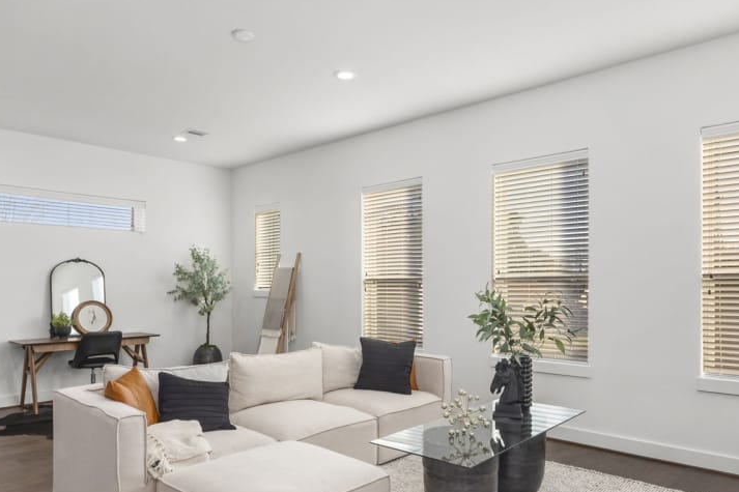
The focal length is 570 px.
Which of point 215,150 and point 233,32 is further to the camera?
point 215,150

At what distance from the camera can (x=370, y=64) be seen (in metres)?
4.12

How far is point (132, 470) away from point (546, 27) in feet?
10.9

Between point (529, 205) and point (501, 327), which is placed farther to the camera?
point (529, 205)

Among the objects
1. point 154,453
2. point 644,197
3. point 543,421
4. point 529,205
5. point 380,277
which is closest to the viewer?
point 154,453

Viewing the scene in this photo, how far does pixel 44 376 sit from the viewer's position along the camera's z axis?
585 cm

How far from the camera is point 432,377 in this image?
4.22 metres

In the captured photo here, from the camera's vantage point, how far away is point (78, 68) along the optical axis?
4192 mm

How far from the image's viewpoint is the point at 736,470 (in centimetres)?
342

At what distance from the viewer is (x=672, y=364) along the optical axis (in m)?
3.74

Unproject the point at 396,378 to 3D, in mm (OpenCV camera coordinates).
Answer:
(199, 996, 4148)

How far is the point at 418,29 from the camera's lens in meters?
3.57

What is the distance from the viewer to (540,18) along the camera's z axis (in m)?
3.42

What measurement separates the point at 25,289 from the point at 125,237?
1.19 meters

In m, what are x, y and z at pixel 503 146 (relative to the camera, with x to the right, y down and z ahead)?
(1.11, -0.81, 4.76)

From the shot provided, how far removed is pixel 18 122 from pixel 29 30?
234cm

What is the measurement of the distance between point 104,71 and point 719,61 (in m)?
4.21

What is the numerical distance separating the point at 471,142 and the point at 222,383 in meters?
2.97

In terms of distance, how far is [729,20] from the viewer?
3.46 metres

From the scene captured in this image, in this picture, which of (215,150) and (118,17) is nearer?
(118,17)

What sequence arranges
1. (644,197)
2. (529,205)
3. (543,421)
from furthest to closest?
(529,205), (644,197), (543,421)

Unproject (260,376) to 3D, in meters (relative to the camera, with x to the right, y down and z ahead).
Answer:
(-0.72, 0.87, 3.68)

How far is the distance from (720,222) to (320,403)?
2874 mm
